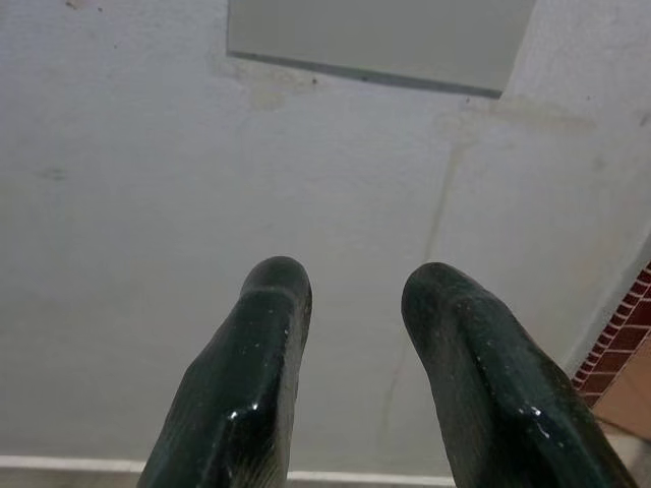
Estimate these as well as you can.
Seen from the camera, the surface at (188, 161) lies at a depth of 44.1 centimeters.
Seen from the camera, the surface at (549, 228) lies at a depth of 51.3 centimeters.
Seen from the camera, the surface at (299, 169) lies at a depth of 45.3 centimeters.
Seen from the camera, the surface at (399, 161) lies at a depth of 45.4 centimeters.
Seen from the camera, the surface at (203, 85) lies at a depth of 40.2 centimeters.
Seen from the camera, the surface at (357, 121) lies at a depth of 42.9 centimeters.
